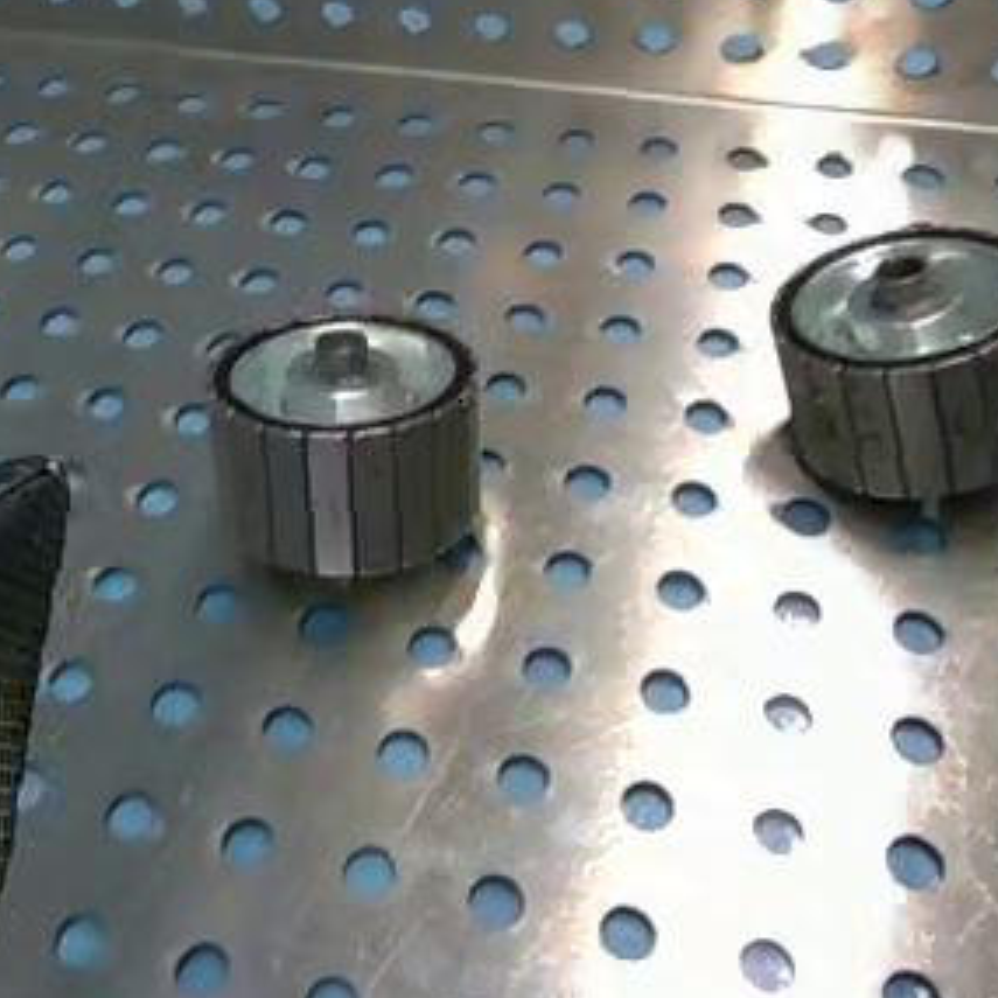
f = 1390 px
The breadth of the rollers is about 4 cm.
The range from the camera to the rollers is 20 cm.
